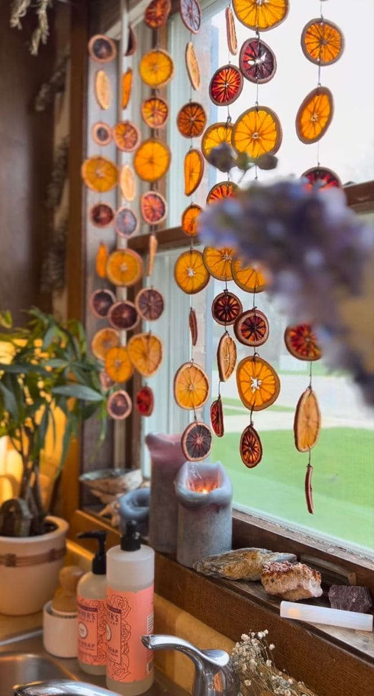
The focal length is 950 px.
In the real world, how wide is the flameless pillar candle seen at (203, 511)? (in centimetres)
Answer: 7.0 cm
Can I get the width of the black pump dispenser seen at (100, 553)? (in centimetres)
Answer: 3.8 cm
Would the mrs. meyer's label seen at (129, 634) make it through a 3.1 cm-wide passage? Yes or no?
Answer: No
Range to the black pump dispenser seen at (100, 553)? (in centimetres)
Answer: 134.7 cm
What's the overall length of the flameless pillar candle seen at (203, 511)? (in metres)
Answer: 0.138 m
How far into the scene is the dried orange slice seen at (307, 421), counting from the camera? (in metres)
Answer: 1.069 m
